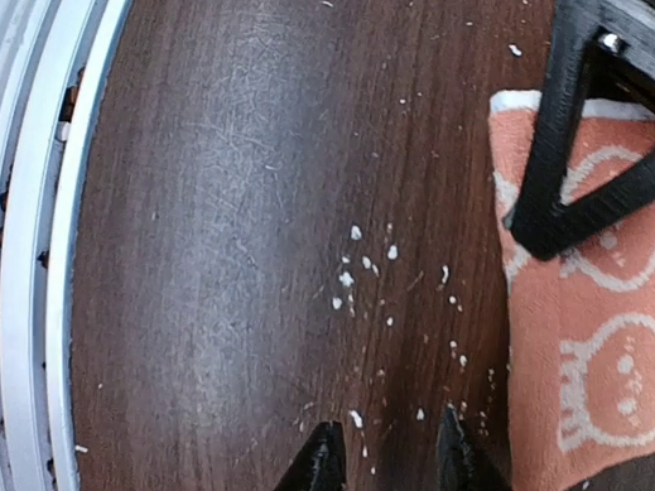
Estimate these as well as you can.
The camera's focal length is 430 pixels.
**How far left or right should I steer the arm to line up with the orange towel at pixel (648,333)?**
Right by 8.9 centimeters

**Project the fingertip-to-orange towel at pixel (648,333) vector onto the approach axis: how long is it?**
3.6 centimeters

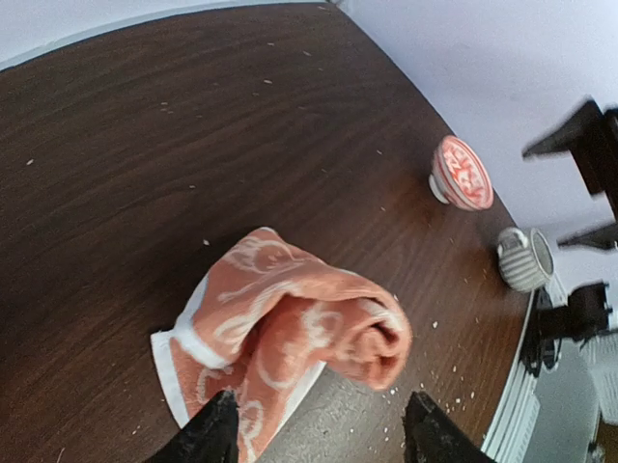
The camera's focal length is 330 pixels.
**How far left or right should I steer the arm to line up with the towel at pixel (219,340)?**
Left by 6.0 centimeters

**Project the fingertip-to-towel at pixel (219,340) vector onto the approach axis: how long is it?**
7.7 centimeters

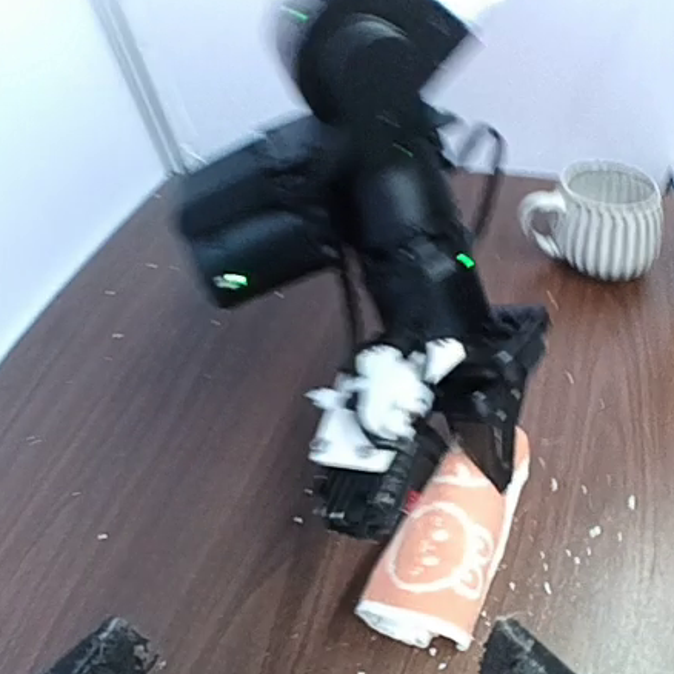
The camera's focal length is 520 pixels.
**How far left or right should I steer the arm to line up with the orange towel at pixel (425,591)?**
Right by 5.6 centimeters

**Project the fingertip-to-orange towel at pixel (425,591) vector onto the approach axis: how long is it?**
10.5 centimeters

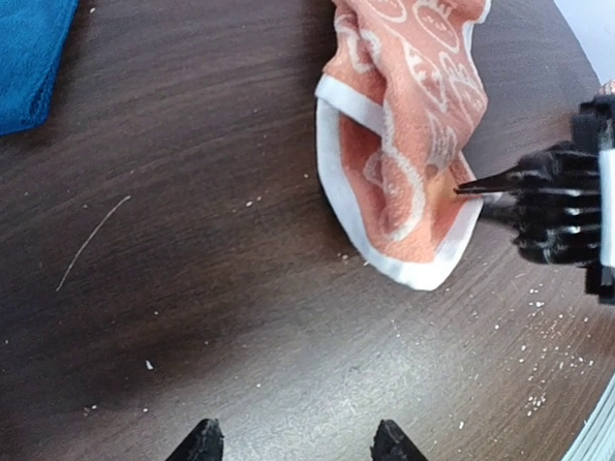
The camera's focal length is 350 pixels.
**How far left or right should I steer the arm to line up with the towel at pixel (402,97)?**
Right by 5.2 centimeters

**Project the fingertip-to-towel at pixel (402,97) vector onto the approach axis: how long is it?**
11.0 centimeters

